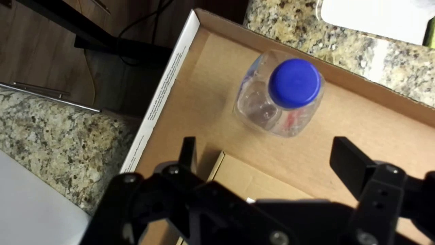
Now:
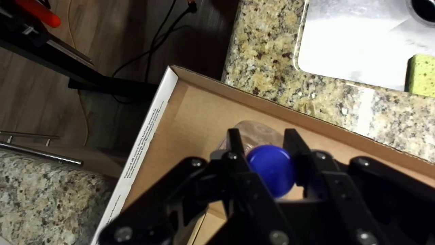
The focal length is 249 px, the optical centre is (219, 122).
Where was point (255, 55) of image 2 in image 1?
[278, 4]
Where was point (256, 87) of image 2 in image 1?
[277, 37]
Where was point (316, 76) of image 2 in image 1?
[338, 27]
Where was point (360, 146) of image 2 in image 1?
[376, 97]
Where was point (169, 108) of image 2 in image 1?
[190, 55]
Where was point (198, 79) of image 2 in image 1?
[221, 24]
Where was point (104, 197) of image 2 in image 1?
[126, 139]
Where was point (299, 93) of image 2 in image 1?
[320, 44]
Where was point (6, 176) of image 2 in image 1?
[33, 116]
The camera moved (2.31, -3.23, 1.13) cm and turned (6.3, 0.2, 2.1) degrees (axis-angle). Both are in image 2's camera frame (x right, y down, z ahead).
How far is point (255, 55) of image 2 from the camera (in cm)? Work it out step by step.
Same point in image 1: (278, 4)
Lens distortion: small
With the camera's turn undone = (278, 4) rotated by (-6.3, -0.2, -2.1) degrees = (271, 34)
Parallax in y = 34 - 55 = -21 px
Pixels from centre = 34 - 122 = -88 px
Depth = (focal length * move down - pixels from centre * move ahead) / parallax = (249 * (-3.23) - (-88) * 1.13) / (-21) = (-804.27 - (-99.44)) / (-21) = -704.83 / (-21) = 33.6 cm
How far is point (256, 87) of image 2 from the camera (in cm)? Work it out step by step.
Same point in image 1: (277, 37)
Lens distortion: small
With the camera's turn undone = (277, 37) rotated by (-6.3, -0.2, -2.1) degrees = (272, 65)
Parallax in y = 65 - 87 = -22 px
Pixels from centre = 65 - 122 = -57 px
Depth = (focal length * move down - pixels from centre * move ahead) / parallax = (249 * (-3.23) - (-57) * 1.13) / (-22) = (-804.27 - (-64.41)) / (-22) = -739.86 / (-22) = 33.6 cm
